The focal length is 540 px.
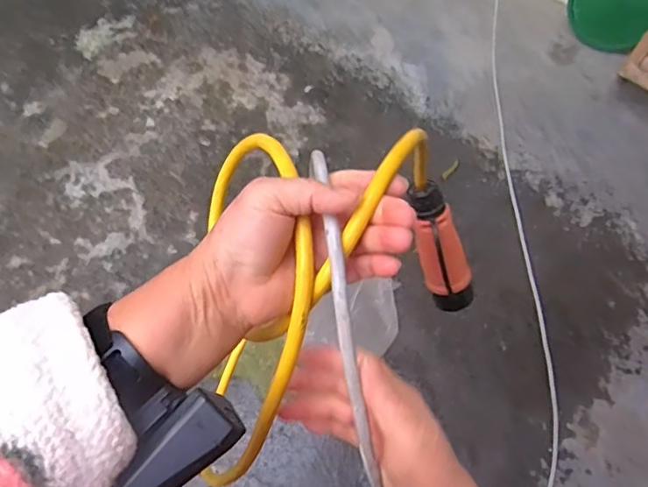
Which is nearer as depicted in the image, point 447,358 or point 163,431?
point 163,431

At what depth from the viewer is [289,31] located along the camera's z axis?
2.032 meters

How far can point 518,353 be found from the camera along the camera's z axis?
53.82 inches

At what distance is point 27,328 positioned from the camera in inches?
10.48

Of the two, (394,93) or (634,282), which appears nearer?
(634,282)

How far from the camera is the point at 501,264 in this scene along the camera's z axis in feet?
4.820

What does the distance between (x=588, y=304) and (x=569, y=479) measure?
44.9 cm

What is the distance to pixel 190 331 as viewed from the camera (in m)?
0.287

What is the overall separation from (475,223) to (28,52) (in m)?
1.790

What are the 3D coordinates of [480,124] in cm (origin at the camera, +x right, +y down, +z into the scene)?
(50.9, -38.6, 174.3)

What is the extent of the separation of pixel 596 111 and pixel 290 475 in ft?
4.824

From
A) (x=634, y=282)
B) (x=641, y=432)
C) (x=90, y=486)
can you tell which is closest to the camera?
(x=90, y=486)

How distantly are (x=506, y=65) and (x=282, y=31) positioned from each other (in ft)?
2.732

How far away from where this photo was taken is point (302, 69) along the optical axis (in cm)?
190.6

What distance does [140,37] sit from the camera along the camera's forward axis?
2062 millimetres

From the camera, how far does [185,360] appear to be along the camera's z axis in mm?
286

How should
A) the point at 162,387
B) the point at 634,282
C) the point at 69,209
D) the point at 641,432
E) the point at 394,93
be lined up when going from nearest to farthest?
1. the point at 162,387
2. the point at 641,432
3. the point at 634,282
4. the point at 69,209
5. the point at 394,93

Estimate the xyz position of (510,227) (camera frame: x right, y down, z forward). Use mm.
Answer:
(541, -47, 1557)

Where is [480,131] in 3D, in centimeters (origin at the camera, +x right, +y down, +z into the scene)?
(50.4, -36.0, 172.6)

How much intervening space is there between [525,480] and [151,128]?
1.511 meters

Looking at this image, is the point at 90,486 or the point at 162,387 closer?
the point at 90,486

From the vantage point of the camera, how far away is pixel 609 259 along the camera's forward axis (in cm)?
149.3

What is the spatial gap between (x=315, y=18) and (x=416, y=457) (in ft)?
6.707
